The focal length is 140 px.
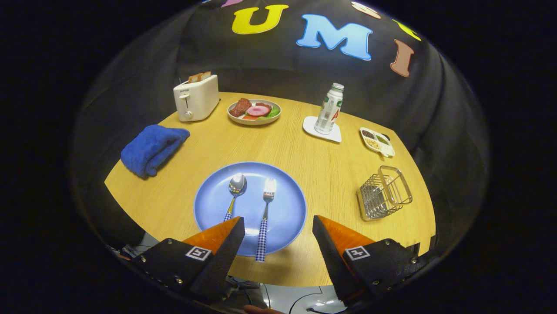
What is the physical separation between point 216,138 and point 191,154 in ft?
0.305

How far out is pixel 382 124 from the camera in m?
0.626

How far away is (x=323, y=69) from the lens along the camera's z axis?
19.24 inches

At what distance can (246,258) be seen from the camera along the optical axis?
17.6cm

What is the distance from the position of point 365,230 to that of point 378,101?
68.7cm

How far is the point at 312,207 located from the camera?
260mm

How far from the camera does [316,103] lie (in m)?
0.641

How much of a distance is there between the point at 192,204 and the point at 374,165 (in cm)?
48.9

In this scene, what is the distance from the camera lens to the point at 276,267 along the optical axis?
0.171 metres

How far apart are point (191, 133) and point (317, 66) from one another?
59.9cm

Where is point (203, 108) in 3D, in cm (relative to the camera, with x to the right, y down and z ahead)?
(-26.0, -20.7, 39.1)

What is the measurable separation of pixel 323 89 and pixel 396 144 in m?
0.462

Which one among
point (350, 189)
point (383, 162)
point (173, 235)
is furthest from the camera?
point (383, 162)

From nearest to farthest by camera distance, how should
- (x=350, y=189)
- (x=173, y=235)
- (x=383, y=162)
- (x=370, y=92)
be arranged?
(x=173, y=235) → (x=350, y=189) → (x=383, y=162) → (x=370, y=92)

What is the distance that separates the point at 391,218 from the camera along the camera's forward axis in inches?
9.85

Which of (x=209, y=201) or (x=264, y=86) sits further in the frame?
(x=264, y=86)

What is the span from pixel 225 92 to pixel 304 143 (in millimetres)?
592

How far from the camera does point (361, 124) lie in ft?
1.887

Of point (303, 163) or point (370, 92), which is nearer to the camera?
point (303, 163)

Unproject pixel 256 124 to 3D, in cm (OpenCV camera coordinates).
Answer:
(-7.8, -13.5, 41.7)

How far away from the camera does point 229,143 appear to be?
361 mm

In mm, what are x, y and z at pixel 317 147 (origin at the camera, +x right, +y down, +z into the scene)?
(102, -49, 393)
